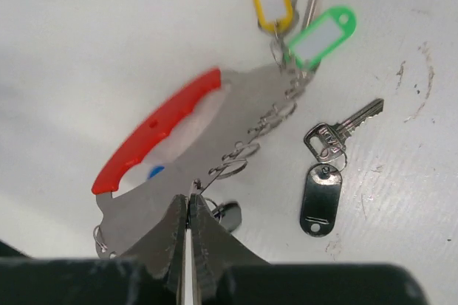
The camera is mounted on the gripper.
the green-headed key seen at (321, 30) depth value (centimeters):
20.2
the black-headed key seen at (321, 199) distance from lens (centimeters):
20.7
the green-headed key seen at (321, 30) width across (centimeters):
2.2
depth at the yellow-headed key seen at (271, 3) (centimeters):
21.0
